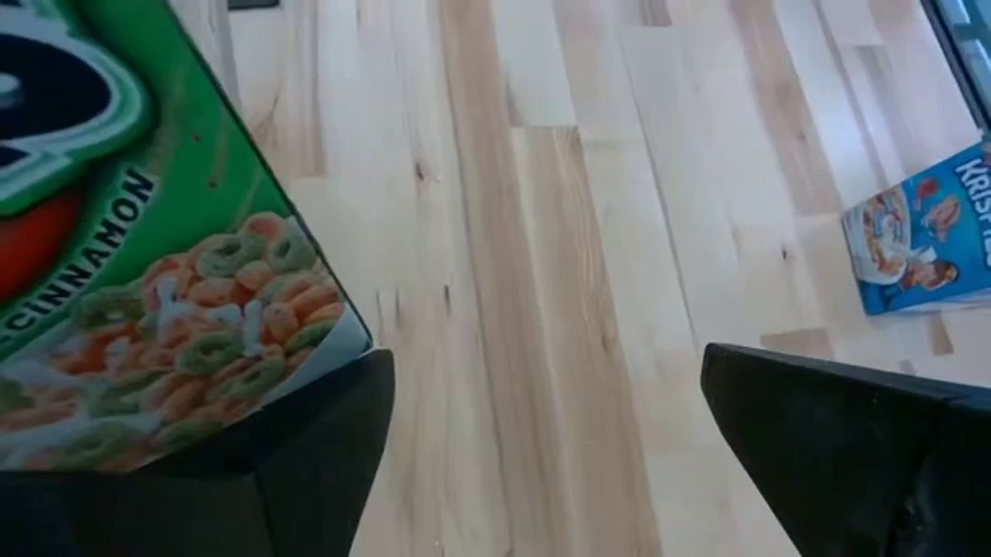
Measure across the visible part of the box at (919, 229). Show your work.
True span ~ 7.7 cm
Endpoints: (916, 176), (925, 310)
Apparent span = sqrt((925 - 916)**2 + (310 - 176)**2) = 134 px
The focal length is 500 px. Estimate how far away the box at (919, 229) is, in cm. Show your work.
Distance = focal length * true span / apparent span = 500 * 7.7 / 134 = 28.7 cm
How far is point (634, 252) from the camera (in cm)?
30.2
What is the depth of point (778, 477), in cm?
8.2
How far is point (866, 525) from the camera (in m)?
0.065
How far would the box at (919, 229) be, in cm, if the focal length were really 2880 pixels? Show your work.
Distance = focal length * true span / apparent span = 2880 * 7.7 / 134 = 165.5 cm
